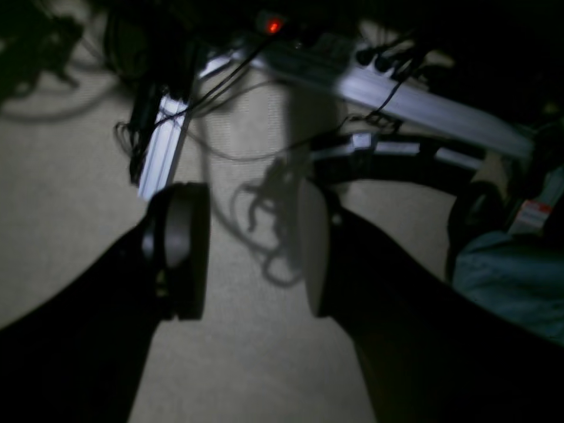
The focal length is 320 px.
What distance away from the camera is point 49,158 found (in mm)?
313

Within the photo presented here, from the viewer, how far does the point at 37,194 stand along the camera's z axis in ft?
1.052

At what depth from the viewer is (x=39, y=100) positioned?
0.297 metres

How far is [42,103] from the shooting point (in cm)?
29.8

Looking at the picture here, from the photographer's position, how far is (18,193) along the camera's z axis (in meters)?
0.319

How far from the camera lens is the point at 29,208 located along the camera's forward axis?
0.324 metres

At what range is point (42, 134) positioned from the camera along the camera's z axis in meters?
0.306

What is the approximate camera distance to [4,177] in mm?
314

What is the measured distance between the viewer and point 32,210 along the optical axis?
325 mm
